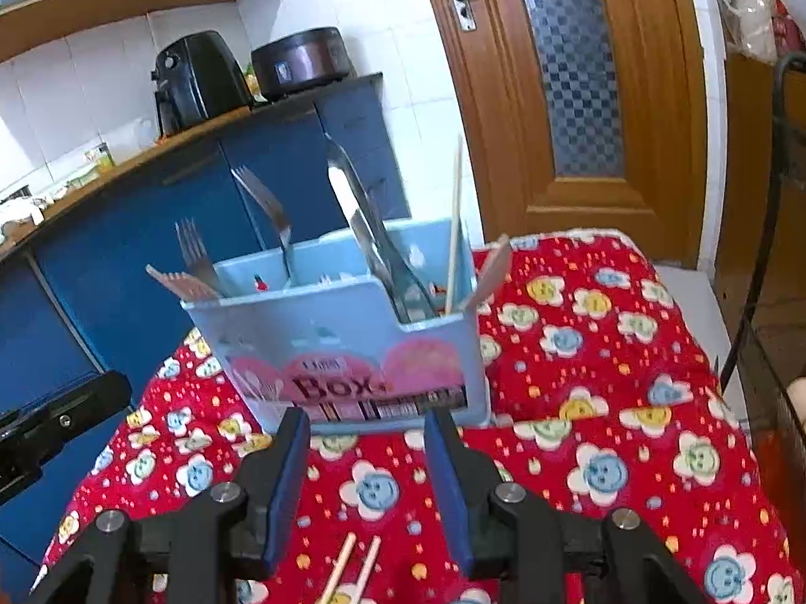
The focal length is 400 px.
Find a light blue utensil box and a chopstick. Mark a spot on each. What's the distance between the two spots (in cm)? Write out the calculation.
Light blue utensil box: at (325, 348), depth: about 23.6 cm
Chopstick: at (350, 538), depth: about 21.9 cm
Gap across the image: about 11.9 cm
Depth gap = 23.6 - 21.9 = 1.7 cm
Distance = sqrt(gap across the image^2 + depth gap^2) = sqrt(11.9^2 + 1.7^2) = 12.0 cm
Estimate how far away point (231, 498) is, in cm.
7.5
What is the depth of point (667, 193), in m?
0.998
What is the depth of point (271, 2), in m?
1.181
